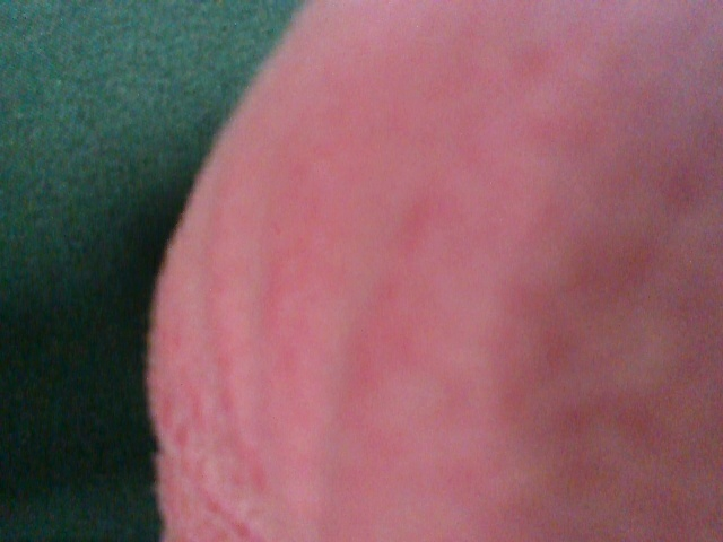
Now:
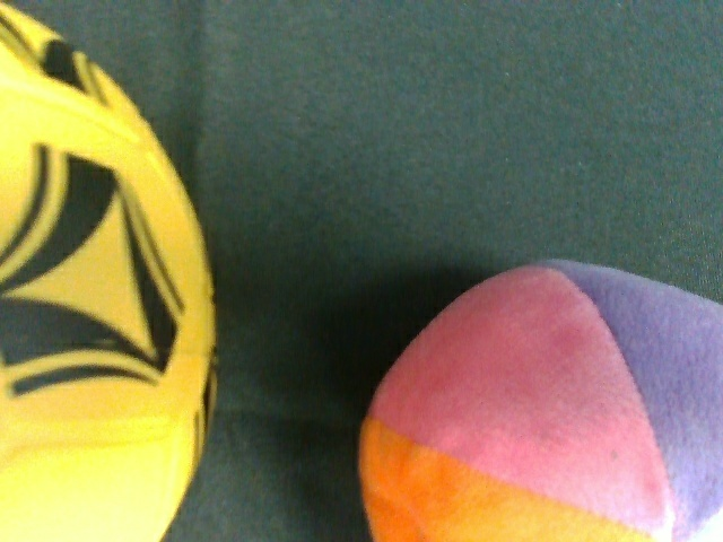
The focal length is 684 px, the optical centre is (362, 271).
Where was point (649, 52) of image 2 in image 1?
out of view
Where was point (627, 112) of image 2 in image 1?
out of view
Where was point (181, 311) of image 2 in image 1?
out of view
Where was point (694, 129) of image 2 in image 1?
out of view
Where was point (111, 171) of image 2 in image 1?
out of view
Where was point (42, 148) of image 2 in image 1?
out of view
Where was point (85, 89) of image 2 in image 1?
out of view
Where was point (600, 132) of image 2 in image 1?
out of view
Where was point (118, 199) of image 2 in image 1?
out of view
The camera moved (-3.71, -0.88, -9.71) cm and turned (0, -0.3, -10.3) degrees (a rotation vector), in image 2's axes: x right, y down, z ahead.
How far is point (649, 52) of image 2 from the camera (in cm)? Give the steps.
Same point in image 1: out of view, so can't triangulate
Depth ≈ 22.0 cm
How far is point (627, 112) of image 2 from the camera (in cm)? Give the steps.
Same point in image 1: out of view, so can't triangulate
Depth ≈ 22.0 cm
